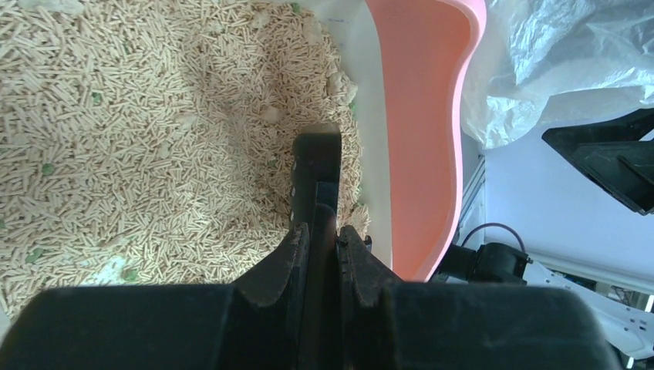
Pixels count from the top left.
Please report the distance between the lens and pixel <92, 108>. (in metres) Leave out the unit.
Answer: 0.166
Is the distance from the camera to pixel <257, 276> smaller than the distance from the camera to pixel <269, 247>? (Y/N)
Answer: Y
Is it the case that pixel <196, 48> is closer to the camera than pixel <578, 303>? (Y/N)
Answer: N
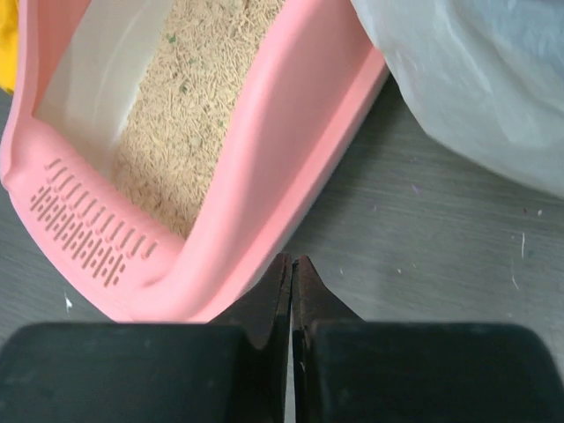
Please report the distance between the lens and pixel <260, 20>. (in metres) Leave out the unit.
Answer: 0.343
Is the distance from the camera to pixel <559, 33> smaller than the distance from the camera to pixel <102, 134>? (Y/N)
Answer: Y
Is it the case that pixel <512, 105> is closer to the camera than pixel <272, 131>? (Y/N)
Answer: Y
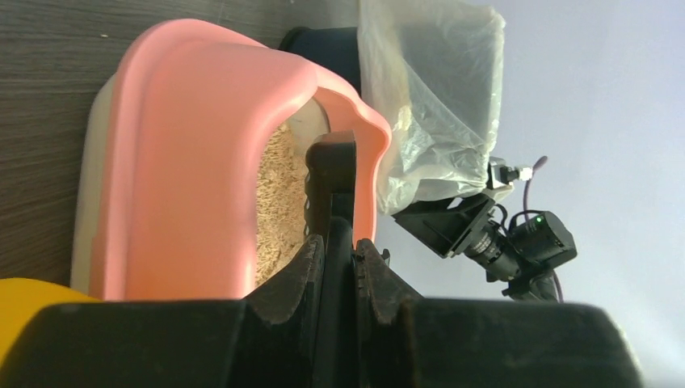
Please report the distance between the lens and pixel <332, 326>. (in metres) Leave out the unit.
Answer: 0.092
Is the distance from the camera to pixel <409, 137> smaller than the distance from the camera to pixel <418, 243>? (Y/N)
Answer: Y
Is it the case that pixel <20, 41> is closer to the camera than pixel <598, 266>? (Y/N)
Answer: Y
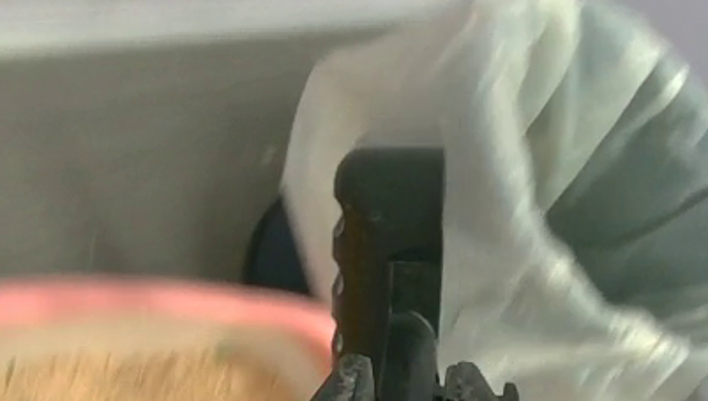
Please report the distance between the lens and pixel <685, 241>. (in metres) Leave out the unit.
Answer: 0.474
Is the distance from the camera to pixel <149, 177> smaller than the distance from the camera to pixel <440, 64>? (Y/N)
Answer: N
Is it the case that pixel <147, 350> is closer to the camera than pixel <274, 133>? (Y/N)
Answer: Y
